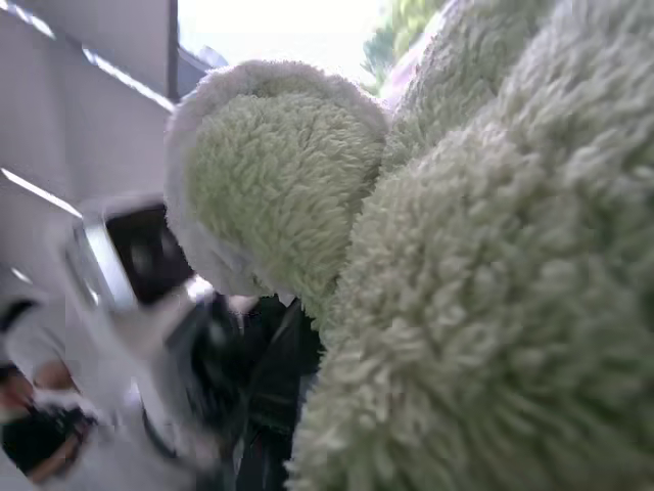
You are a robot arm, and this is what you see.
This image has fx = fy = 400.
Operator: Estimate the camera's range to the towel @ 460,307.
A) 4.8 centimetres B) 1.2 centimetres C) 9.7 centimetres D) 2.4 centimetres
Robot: A)
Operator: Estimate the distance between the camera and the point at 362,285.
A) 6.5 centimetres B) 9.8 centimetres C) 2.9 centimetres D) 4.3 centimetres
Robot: A)
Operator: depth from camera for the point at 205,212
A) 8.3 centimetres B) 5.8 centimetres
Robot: A)
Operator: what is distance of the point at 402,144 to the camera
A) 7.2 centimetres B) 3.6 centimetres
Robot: A)
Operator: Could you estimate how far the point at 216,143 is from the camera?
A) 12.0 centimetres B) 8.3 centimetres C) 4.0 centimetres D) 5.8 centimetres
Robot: B)
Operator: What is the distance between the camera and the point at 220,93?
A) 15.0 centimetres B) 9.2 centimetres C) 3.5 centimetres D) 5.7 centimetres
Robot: B)
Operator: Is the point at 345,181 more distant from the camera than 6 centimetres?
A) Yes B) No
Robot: A)
